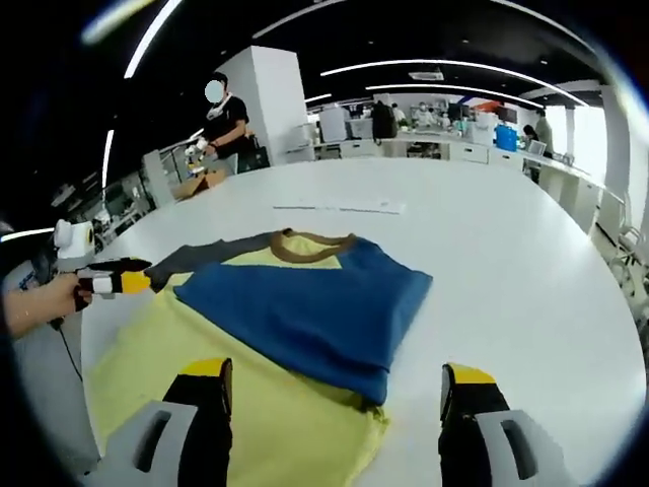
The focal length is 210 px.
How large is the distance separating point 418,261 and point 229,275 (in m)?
0.243

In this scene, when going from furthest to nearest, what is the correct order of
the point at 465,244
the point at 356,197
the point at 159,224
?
the point at 159,224 → the point at 356,197 → the point at 465,244

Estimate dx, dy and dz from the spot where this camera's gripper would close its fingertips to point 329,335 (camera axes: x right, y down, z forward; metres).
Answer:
(-0.015, 0.003, 0.041)

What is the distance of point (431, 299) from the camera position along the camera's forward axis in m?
0.191

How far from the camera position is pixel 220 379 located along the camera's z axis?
0.074 m

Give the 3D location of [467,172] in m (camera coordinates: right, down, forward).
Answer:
(0.439, -0.298, 0.559)

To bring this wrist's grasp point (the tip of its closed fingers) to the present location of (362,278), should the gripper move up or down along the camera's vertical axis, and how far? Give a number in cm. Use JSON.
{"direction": "up", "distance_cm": 4.0}

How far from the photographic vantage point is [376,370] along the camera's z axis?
131 mm

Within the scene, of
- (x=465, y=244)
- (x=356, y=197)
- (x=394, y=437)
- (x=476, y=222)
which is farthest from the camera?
(x=356, y=197)

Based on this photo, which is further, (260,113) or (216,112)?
(260,113)

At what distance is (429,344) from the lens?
15.2 centimetres

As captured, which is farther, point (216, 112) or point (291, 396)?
point (216, 112)

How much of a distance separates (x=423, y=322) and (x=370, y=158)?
2.796ft

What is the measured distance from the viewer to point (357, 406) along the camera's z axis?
12.2 cm

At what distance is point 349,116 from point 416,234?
241.2 cm

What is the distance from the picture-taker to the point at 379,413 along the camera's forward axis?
113mm

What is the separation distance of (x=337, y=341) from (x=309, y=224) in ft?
0.816

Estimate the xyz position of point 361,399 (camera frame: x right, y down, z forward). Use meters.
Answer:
(0.019, 0.093, 0.125)

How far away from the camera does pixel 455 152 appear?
1628mm

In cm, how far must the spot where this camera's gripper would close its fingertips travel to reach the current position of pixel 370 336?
3.4

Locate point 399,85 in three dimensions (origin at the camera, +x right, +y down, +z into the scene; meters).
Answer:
(1.842, -5.050, 4.317)

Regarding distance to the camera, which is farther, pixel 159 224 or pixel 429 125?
pixel 429 125

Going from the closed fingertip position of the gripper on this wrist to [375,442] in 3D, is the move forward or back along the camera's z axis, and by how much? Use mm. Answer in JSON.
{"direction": "back", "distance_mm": 30}

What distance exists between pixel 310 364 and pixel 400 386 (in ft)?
0.225

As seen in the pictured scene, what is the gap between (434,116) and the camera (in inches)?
162.53

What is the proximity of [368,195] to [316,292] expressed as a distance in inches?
12.25

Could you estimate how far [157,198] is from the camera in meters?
3.722
